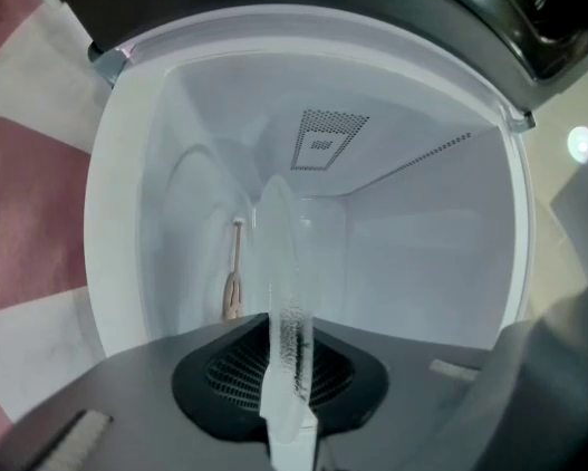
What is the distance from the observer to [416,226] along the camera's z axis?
16.0 cm

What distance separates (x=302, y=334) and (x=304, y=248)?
221 millimetres

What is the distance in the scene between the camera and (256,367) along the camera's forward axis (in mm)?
82

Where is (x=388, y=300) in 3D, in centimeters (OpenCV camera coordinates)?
(12.3, 8.3, 19.9)

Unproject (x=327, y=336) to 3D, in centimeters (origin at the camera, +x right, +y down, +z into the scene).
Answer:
(1.8, 5.1, 7.8)

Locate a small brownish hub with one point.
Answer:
(234, 277)

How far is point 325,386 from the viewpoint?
7.0 centimetres

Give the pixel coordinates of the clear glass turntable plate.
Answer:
[285,277]

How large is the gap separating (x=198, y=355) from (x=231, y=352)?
16mm

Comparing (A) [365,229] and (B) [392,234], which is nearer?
(B) [392,234]

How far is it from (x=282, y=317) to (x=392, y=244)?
0.563ft

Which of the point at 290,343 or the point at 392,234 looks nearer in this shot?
the point at 290,343

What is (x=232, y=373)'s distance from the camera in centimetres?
6.5

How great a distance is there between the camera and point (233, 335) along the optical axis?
7.5cm

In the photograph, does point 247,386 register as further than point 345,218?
No

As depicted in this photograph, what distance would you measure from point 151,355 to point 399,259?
0.234m

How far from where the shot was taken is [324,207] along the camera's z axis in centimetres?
30.1

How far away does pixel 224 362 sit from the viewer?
0.061m

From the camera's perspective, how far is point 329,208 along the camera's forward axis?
0.302 m
